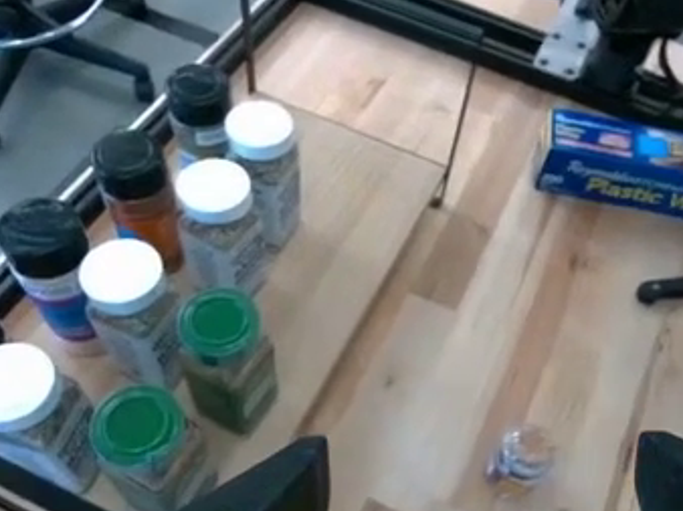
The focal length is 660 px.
### If you subtract the horizontal image position of the green-capped spice jar at x=231, y=372 from that of the white-capped jar at x=29, y=406, measured from the left edge, is the result positive?
[1] yes
[2] no
2

### If I want a cropped picture showing the green-capped spice jar at x=231, y=372 without the white-capped jar at x=29, y=406, should I cut from the right or left side?
[1] right
[2] left
2

